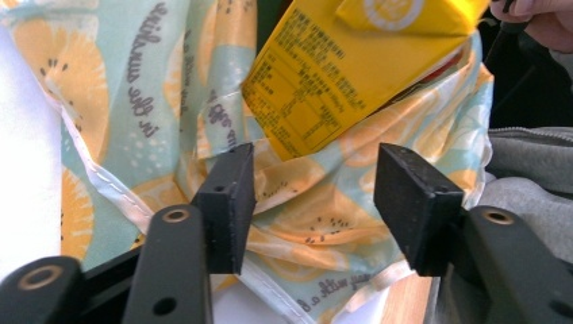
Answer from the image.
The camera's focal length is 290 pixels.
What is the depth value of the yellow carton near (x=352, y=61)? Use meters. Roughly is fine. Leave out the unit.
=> 0.09
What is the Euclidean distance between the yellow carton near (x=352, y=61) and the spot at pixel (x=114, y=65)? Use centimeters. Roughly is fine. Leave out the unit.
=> 8
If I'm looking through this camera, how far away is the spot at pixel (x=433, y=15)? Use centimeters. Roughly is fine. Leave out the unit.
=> 7
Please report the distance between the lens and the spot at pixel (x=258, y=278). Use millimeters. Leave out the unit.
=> 117
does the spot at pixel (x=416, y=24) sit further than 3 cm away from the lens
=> Yes
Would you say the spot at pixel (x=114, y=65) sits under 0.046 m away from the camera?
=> No
